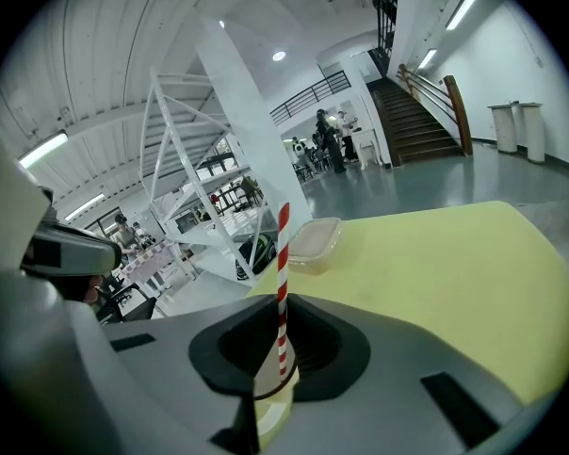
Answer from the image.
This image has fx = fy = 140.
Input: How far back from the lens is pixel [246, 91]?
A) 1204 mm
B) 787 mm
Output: B)
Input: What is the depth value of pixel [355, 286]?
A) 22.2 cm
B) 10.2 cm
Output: A)
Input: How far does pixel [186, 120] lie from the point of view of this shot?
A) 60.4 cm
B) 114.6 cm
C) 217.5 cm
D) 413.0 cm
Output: B)
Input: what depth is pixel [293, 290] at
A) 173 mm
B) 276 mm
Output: B)
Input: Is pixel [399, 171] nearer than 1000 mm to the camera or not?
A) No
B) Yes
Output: A)
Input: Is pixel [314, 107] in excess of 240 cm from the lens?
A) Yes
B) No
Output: A)
